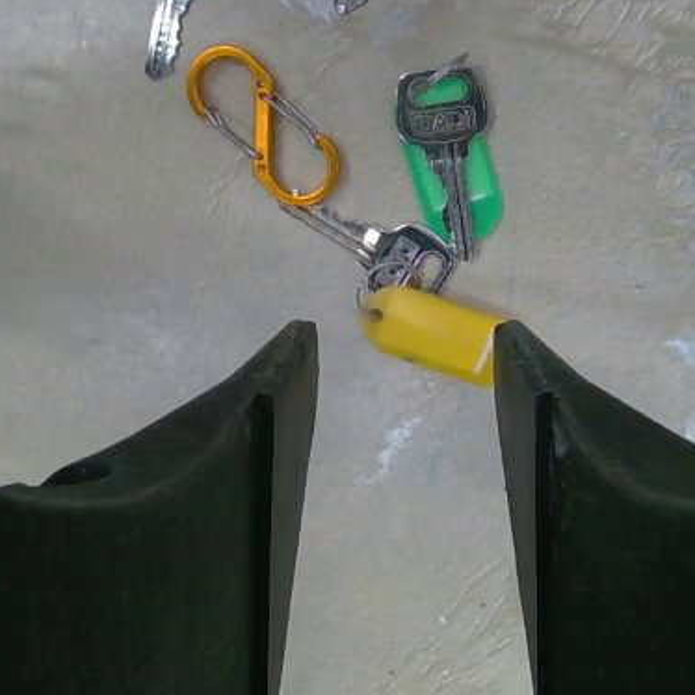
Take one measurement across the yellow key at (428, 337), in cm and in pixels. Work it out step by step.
Actual span ≈ 2.1 cm
Edges: (420, 365), (442, 298)
Span in the image = √((442 − 420)² + (365 − 298)²) = 71 px
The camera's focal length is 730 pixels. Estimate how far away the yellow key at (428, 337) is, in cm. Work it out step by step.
Distance from the camera = focal length × actual span / span in the image = 730 × 2.1 / 71 = 21.6 cm
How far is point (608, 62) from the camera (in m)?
0.195
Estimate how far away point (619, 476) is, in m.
0.071
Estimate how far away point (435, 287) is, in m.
0.209
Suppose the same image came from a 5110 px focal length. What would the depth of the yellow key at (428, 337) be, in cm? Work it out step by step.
Distance from the camera = focal length × actual span / span in the image = 5110 × 2.1 / 71 = 151.1 cm
